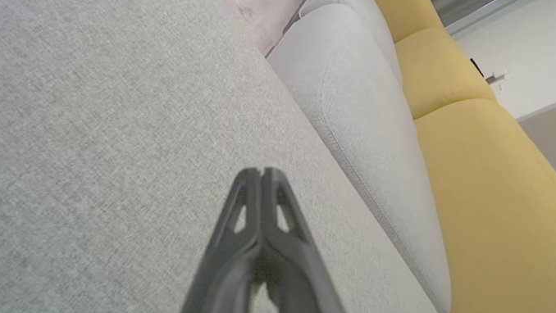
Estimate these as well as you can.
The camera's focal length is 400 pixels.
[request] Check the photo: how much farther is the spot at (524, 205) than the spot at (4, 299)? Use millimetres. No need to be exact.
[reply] 891 mm.
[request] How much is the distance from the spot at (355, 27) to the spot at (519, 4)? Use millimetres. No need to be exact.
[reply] 2355 mm.
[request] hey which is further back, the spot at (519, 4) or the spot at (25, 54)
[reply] The spot at (519, 4).
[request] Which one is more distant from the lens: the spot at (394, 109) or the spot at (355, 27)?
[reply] The spot at (355, 27).
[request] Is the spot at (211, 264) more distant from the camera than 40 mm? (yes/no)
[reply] Yes.
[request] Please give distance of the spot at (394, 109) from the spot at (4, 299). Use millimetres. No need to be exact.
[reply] 1013 mm.
